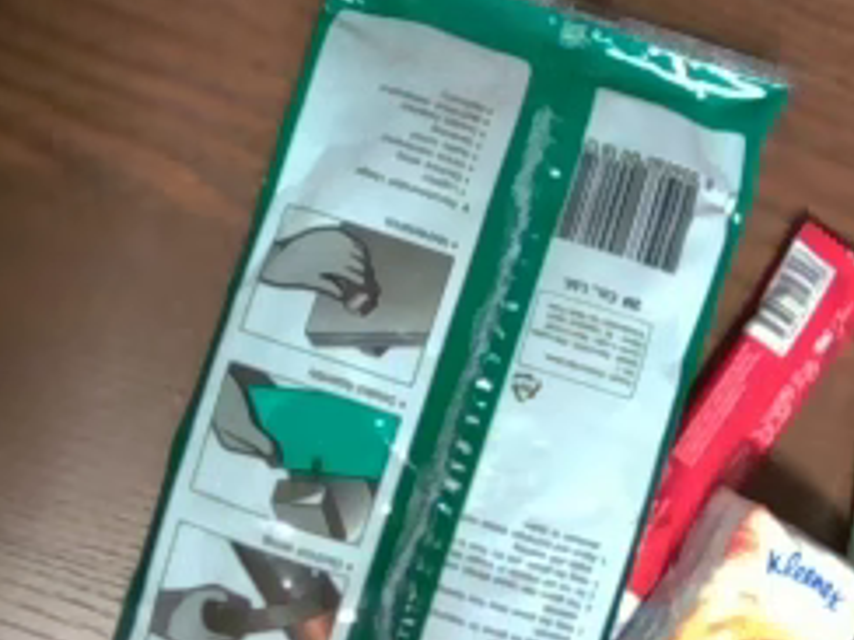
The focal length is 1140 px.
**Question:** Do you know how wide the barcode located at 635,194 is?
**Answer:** I'd put it at 3.6 cm.

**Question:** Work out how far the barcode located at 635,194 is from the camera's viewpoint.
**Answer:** That's 32.8 cm.

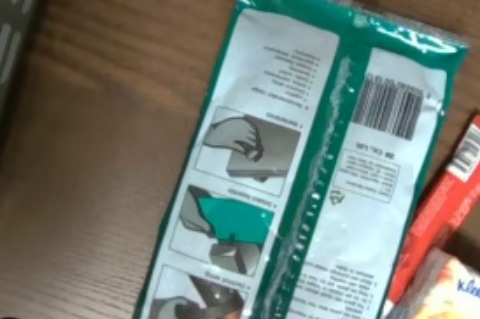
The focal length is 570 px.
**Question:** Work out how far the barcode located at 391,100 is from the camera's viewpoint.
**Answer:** That's 32.8 cm.

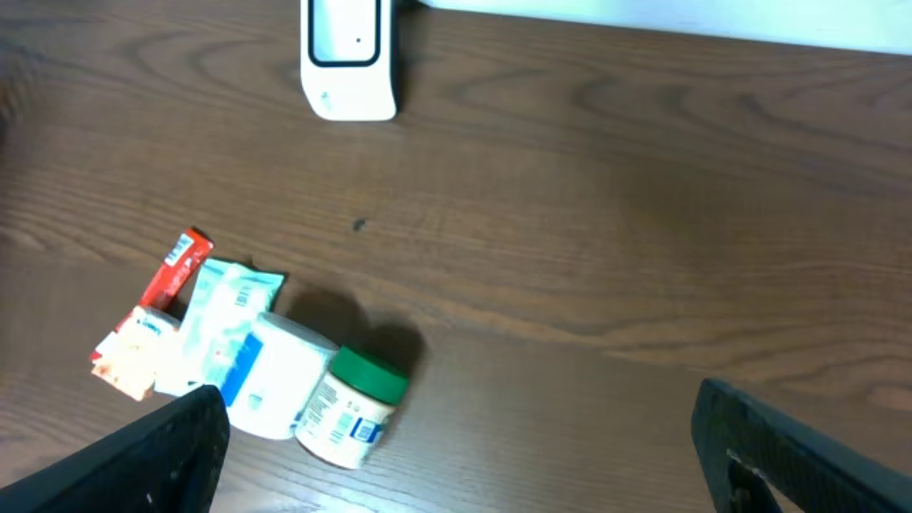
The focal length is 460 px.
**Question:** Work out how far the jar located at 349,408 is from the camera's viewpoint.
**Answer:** That's 36.5 cm.

